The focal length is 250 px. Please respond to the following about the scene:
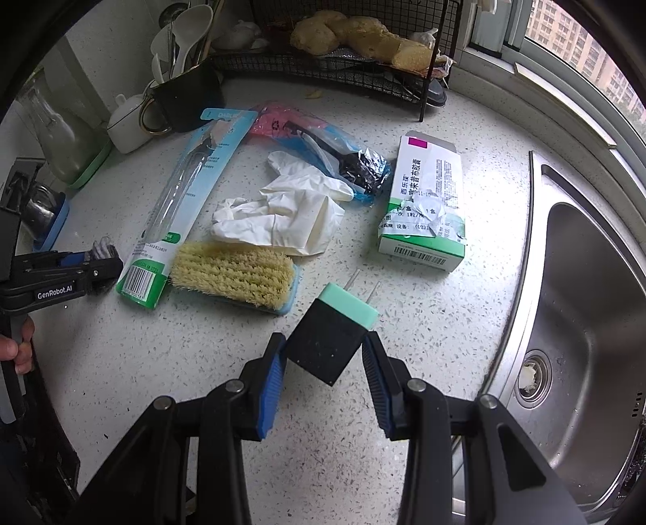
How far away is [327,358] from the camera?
0.11 meters

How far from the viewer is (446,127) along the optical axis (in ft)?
0.71

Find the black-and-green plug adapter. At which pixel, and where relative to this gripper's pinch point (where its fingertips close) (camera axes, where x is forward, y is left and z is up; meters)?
(328, 339), offset (-0.017, -0.001, 0.007)

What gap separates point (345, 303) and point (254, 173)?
0.15m

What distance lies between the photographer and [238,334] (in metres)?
0.15

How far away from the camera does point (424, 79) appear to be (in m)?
0.17

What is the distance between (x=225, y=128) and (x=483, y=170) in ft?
0.85

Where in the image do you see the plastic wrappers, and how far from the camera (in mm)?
[324, 149], 187 mm

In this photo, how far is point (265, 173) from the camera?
0.20 metres

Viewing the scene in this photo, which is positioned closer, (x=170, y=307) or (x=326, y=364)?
(x=326, y=364)

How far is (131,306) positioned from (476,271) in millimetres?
279

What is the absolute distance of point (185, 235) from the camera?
16.3cm

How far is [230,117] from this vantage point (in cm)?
20.5

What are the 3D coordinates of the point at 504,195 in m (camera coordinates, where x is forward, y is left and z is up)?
(0.179, -0.172, 0.076)

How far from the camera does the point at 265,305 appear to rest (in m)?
0.14

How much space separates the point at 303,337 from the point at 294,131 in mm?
180

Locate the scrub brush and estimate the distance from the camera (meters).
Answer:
(234,277), 0.141 meters

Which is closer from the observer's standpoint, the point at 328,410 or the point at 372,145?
the point at 328,410

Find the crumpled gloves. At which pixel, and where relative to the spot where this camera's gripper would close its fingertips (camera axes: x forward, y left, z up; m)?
(282,211), offset (0.019, 0.027, 0.076)

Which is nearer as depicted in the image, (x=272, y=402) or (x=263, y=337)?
(x=272, y=402)

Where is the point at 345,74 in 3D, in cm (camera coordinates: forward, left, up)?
(22.1, -2.5, 23.9)

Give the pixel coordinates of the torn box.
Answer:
(424,211)
